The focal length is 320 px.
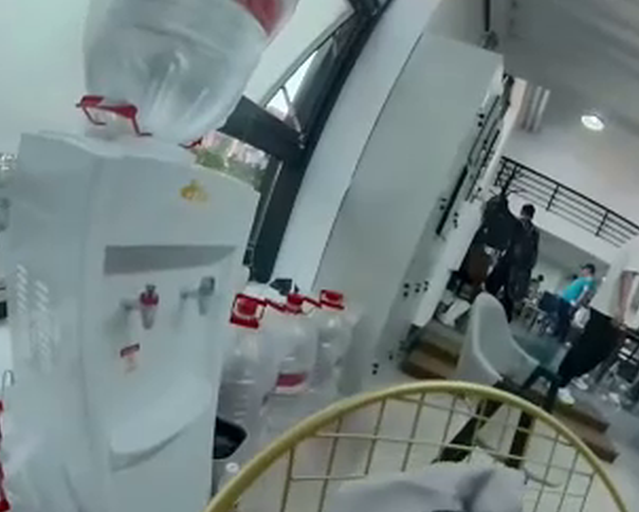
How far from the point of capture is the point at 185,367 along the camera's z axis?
582mm

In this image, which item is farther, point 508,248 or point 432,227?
point 508,248

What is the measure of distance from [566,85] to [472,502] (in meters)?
3.17

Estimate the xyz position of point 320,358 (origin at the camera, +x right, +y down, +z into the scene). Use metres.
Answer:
(-0.011, 0.437, 1.387)

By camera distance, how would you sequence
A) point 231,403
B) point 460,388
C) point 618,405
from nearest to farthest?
point 460,388 < point 231,403 < point 618,405

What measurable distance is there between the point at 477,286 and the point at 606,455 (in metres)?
2.05

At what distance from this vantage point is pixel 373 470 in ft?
3.45

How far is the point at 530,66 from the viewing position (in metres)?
2.30

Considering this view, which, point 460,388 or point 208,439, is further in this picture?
point 208,439

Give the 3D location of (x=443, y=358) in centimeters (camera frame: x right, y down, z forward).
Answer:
(88.8, 74.3, 216.9)

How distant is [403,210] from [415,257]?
0.736 feet

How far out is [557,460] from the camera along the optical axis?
4.172 ft

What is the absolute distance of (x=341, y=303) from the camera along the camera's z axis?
1.48 m

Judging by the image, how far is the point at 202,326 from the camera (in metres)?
0.60

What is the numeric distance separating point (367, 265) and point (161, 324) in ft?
3.65

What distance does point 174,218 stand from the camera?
1.514ft

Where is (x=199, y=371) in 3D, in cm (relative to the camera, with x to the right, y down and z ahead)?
(-23.9, 20.4, 61.8)

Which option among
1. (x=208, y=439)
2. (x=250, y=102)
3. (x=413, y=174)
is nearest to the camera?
(x=208, y=439)

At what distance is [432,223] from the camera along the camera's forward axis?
1.52m

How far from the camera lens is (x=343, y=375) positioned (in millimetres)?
1553

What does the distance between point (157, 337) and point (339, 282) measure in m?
1.13

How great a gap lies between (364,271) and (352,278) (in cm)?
7.0

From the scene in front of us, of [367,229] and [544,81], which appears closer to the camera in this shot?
[367,229]
